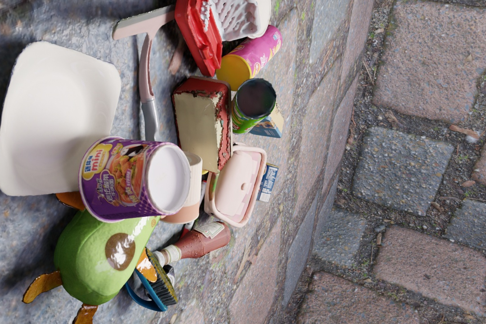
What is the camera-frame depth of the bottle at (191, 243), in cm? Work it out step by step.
Opposite edges: (158, 260), (228, 227)
Real size parallel to the image plane ≈ 16.0 cm
Size in the image = √((228 − 158)² + (260 − 227)²) = 77 px
Focal length ≈ 410 px
Distance = focal length × real size / size in the image = 410 × 16.0 / 77 = 85.2 cm
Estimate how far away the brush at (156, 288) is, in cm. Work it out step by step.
Opposite edges: (145, 247), (165, 311)
Real size parallel to the image plane ≈ 11.9 cm
Size in the image = √((165 − 145)² + (311 − 247)²) = 67 px
Distance = focal length × real size / size in the image = 410 × 11.9 / 67 = 72.8 cm
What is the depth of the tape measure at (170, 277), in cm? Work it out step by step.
Opposite edges: (172, 266), (146, 296)
Real size parallel to the image plane ≈ 8.0 cm
Size in the image = √((172 − 146)² + (296 − 266)²) = 40 px
Distance = focal length × real size / size in the image = 410 × 8.0 / 40 = 82.0 cm
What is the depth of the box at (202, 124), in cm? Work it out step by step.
Opposite edges: (201, 77), (204, 171)
Real size parallel to the image plane ≈ 16.8 cm
Size in the image = √((204 − 201)² + (171 − 77)²) = 94 px
Distance = focal length × real size / size in the image = 410 × 16.8 / 94 = 73.3 cm
